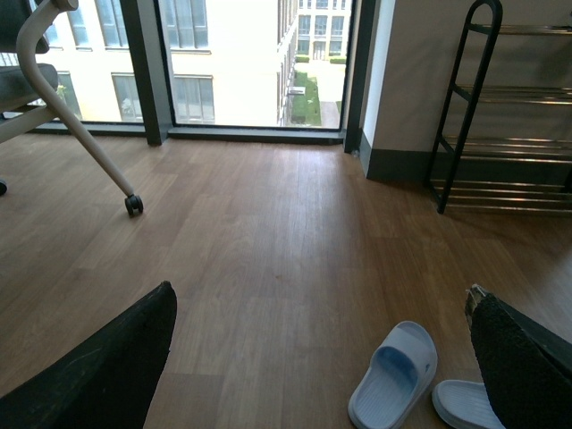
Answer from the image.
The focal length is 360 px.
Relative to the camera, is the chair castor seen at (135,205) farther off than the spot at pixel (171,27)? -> no
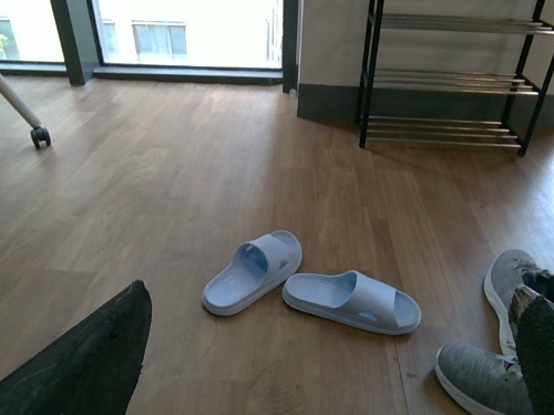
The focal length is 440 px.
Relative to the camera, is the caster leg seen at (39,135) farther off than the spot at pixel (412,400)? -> yes
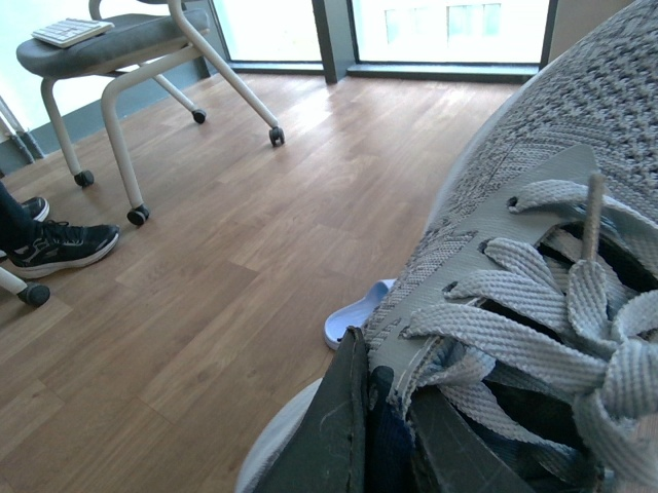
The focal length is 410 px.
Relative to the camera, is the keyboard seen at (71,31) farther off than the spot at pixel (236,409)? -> yes
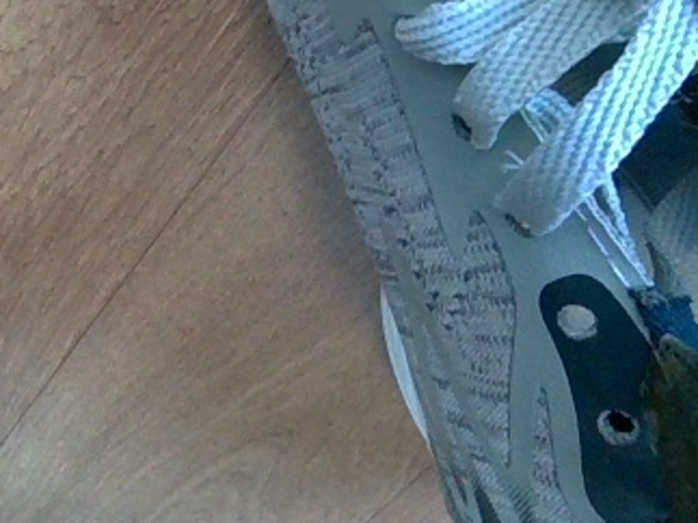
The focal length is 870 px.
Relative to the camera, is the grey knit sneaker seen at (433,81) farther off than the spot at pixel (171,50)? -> no
